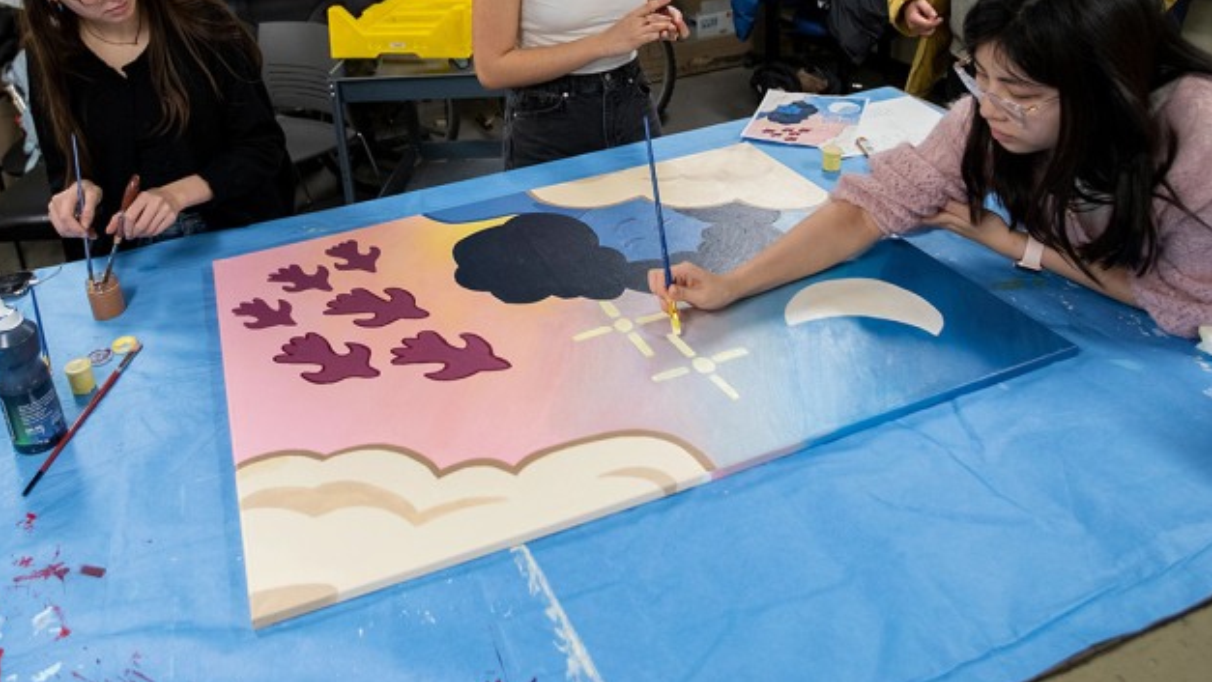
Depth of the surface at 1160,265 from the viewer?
That's 1165 millimeters.

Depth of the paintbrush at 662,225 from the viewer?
That's 1406 millimeters.

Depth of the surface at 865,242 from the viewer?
That's 1314 millimeters.

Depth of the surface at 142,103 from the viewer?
That's 1596 millimeters.

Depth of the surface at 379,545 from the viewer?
That's 988 millimeters.

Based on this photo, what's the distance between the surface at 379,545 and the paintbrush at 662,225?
Best guess: 576 millimeters.

